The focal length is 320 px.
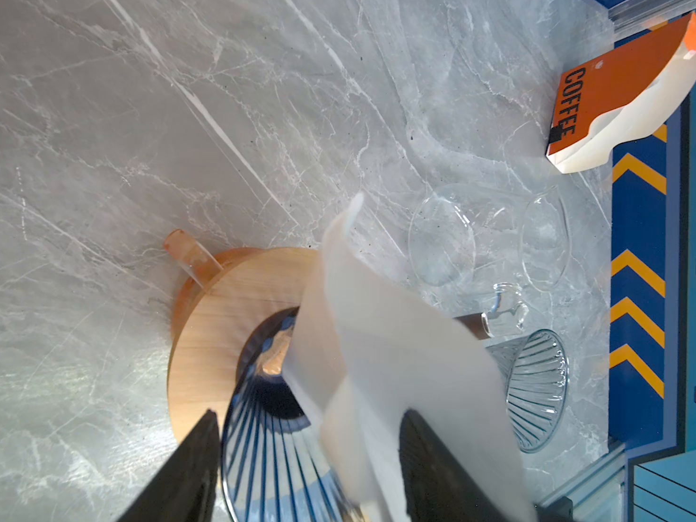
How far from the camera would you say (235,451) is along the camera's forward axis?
12.1 centimetres

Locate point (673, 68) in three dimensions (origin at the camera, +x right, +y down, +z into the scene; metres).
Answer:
(0.361, -0.202, 0.393)

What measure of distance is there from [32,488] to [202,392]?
154 millimetres

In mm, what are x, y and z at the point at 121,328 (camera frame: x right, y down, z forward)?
(-154, 43, 201)

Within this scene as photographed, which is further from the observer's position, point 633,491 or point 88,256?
point 633,491

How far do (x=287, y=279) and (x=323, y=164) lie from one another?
0.497ft

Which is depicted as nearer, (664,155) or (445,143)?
(445,143)

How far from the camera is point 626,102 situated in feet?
1.35

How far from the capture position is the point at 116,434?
203 mm

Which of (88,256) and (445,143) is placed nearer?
(88,256)

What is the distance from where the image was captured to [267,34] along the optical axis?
0.25m

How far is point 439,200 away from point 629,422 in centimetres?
62.8

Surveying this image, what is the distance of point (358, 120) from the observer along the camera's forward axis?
0.30m

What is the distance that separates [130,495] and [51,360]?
104mm

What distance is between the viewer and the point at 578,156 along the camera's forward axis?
467 millimetres

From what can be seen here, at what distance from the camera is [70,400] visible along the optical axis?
187mm

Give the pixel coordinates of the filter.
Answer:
[371, 343]

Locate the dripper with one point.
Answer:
(277, 441)

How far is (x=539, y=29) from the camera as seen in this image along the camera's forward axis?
0.46m
